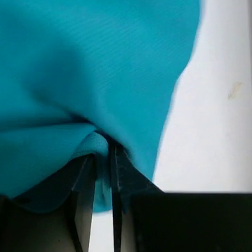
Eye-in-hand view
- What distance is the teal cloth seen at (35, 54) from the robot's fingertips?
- 2.4 inches
